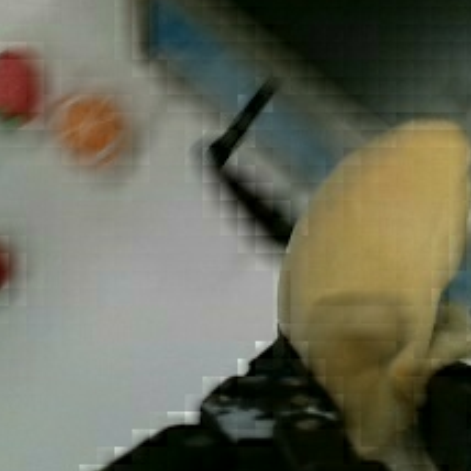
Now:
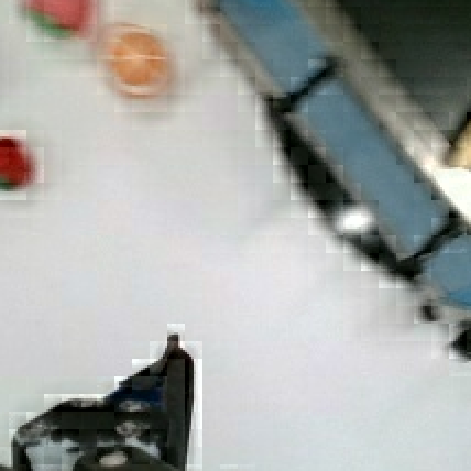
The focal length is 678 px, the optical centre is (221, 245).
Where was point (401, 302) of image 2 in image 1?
hidden
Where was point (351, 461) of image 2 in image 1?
hidden
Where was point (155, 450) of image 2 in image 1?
on the gripper
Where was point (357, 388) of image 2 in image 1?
hidden
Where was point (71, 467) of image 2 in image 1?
on the gripper
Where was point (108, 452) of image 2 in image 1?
on the gripper
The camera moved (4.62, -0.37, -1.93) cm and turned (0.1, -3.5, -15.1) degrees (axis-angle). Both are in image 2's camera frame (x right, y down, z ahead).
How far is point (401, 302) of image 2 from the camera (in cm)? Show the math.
In image 1: hidden, so can't triangulate
Depth by eye ~ 55.0 cm
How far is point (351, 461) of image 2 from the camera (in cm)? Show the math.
In image 1: hidden, so can't triangulate
Depth by eye ~ 55.1 cm
